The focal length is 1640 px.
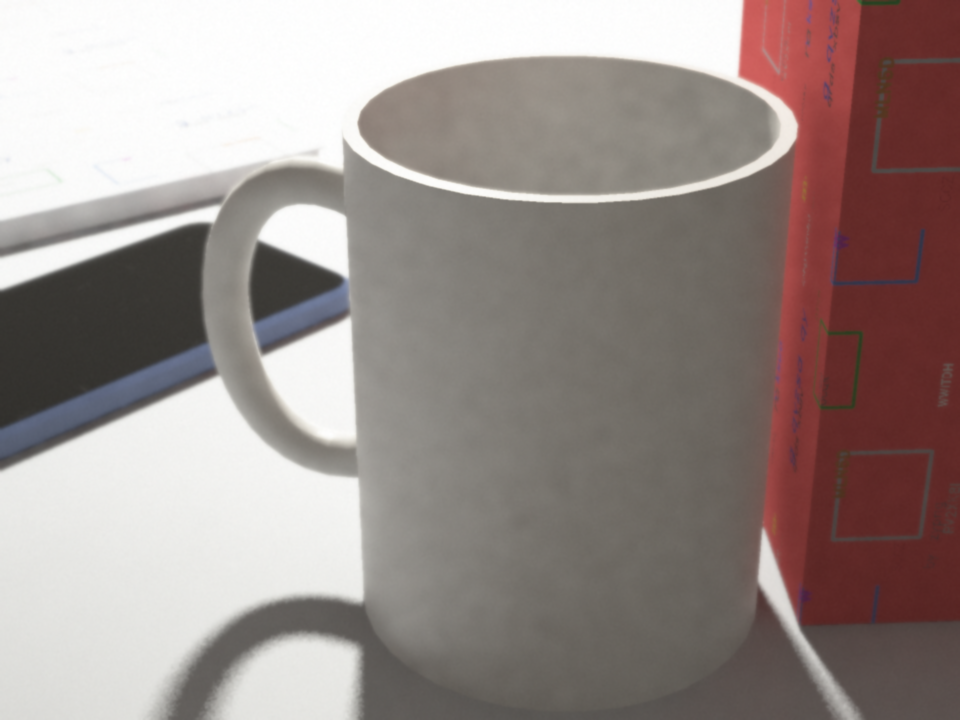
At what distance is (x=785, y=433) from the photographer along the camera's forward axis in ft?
1.161

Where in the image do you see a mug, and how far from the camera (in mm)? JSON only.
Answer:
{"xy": [543, 363], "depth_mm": 288}

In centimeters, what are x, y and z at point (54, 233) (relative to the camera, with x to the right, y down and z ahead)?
(-13.8, -4.1, 53.4)

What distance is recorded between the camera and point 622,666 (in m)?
0.319

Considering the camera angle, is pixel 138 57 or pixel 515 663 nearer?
pixel 515 663

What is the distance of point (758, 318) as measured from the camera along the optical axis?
303mm

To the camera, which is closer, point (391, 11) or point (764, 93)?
point (764, 93)

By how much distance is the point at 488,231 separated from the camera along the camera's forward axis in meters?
0.279

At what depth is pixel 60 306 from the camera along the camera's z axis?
470 mm

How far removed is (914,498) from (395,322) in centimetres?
11.4

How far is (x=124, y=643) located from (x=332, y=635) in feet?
0.142

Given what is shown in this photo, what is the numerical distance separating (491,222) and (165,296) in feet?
0.716

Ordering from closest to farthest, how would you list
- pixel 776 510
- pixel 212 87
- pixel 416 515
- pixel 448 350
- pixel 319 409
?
pixel 448 350 < pixel 416 515 < pixel 776 510 < pixel 319 409 < pixel 212 87

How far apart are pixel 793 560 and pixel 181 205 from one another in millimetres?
283

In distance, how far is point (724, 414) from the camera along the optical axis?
0.999ft

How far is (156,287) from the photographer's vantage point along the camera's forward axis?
481 millimetres

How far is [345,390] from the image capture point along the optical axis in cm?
44.1

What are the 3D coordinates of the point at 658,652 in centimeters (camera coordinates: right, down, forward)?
(3.5, 5.7, 32.1)
